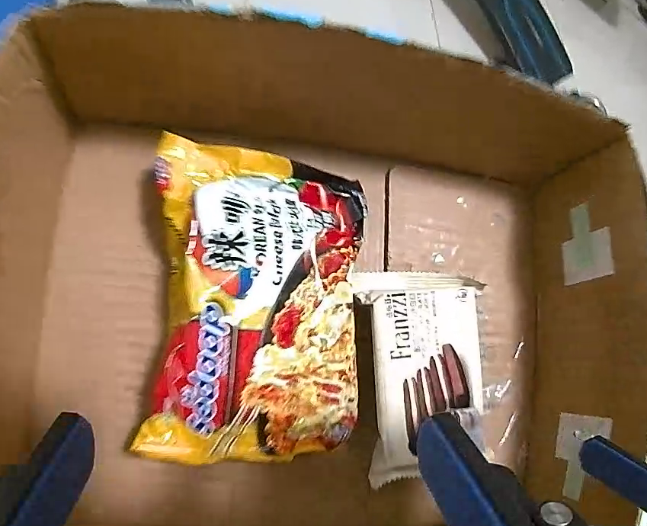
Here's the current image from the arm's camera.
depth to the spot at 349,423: 241 millimeters
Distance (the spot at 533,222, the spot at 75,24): 318 millimeters
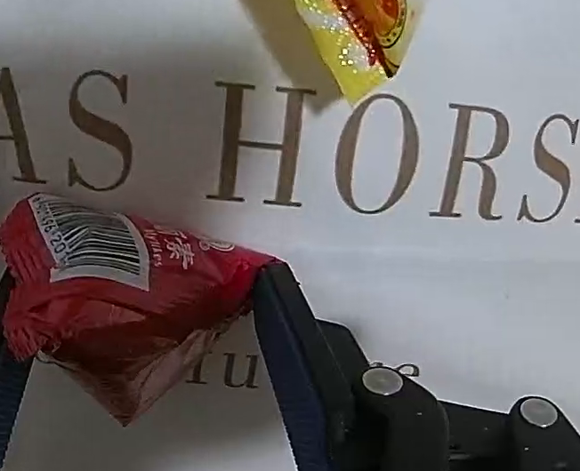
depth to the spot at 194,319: 108 millimeters
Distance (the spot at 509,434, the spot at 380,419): 21 millimeters
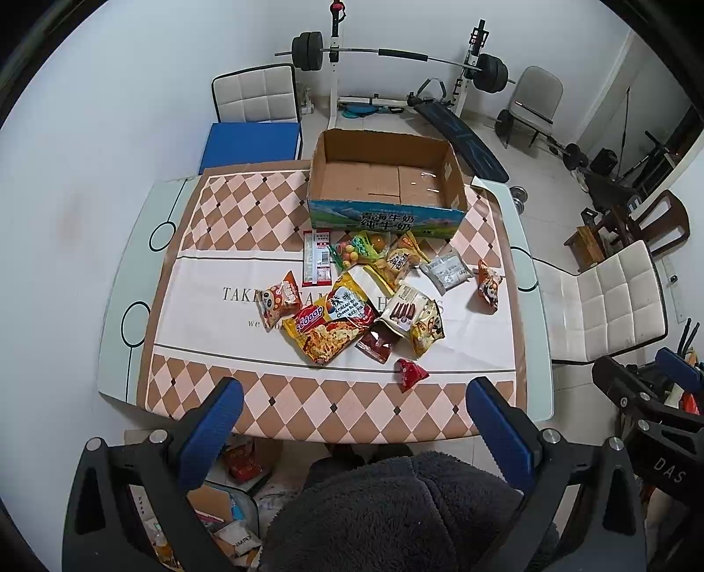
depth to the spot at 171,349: 485 millimeters
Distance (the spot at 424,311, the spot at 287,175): 490 millimeters
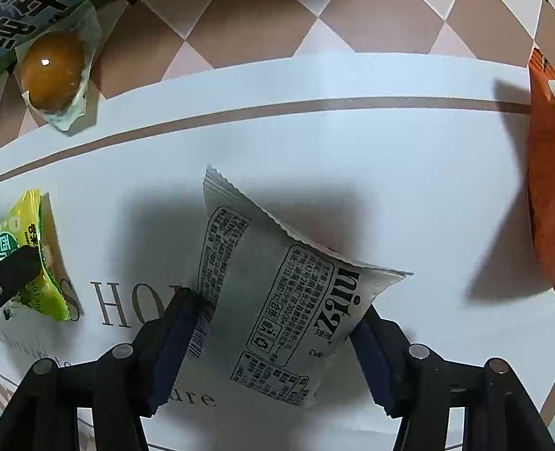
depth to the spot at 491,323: 123 millimeters
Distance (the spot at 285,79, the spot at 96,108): 101 millimeters
